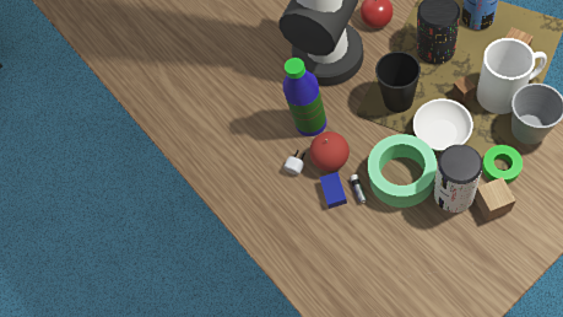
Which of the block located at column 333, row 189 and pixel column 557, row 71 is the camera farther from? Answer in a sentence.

Depth comparison of the block located at column 333, row 189 and pixel column 557, row 71: the farther is pixel column 557, row 71.

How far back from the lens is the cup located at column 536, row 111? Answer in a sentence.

From the lens, the cup located at column 536, row 111 is about 35.3 in away.

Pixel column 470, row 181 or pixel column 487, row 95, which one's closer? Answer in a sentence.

Between pixel column 487, row 95 and pixel column 470, row 181, the one closer to the camera is pixel column 470, row 181.

